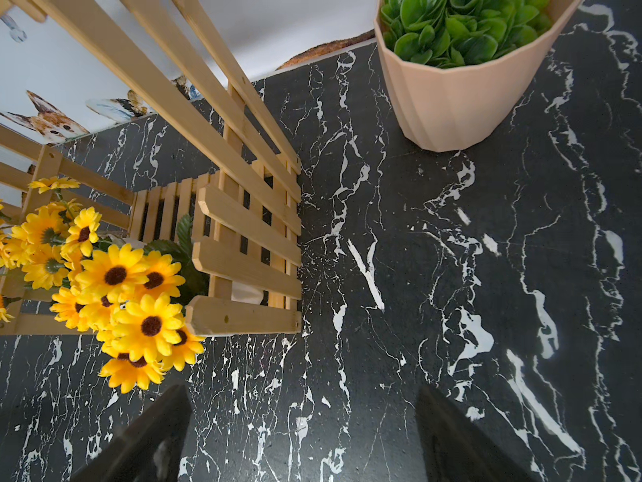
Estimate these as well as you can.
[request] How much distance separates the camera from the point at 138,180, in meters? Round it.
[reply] ~0.46 m
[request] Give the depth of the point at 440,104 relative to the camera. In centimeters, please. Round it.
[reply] ~23 cm
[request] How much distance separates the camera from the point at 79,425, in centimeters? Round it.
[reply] ~36 cm
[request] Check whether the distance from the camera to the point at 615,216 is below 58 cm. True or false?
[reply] true
